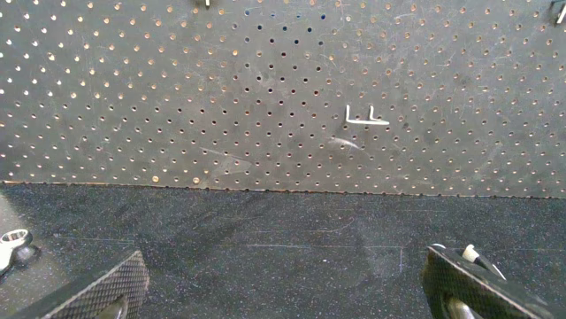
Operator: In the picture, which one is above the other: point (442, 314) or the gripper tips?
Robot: The gripper tips
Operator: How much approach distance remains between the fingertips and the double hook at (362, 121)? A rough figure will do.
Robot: Approx. 26 centimeters
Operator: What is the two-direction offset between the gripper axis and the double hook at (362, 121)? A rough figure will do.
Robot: Right 8 centimeters and down 4 centimeters
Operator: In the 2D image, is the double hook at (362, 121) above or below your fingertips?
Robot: Above
